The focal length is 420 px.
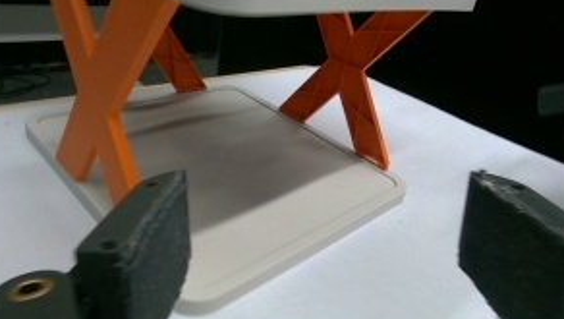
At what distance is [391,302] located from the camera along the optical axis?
266 millimetres

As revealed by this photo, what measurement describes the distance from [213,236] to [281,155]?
0.133 m

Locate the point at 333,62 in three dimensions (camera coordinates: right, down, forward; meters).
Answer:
(0.049, -0.093, 0.405)

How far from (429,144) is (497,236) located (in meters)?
0.434

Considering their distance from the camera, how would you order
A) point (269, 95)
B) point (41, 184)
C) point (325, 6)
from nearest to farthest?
point (325, 6) → point (41, 184) → point (269, 95)

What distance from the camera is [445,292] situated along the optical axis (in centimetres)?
28.1

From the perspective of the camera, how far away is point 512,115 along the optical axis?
1.210 m

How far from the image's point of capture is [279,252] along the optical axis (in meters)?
0.275

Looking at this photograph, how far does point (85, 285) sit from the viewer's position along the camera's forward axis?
0.067 metres

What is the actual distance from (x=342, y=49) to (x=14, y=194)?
0.956 ft

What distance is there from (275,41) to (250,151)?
1.442 metres

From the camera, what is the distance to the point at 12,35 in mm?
1761

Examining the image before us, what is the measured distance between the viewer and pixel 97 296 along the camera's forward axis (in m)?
0.067

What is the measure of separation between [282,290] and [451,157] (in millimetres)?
299

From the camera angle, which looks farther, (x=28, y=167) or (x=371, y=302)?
(x=28, y=167)

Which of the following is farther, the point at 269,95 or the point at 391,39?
the point at 269,95

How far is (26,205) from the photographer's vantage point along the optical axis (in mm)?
283

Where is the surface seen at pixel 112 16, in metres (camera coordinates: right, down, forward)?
(-0.080, -0.068, 0.201)

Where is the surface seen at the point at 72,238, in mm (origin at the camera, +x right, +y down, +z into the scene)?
(-132, 50, 265)

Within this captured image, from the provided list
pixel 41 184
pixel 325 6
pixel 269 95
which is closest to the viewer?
pixel 325 6

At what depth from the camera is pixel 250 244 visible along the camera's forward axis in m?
0.277

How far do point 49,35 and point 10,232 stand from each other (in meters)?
1.907

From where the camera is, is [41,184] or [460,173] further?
[460,173]
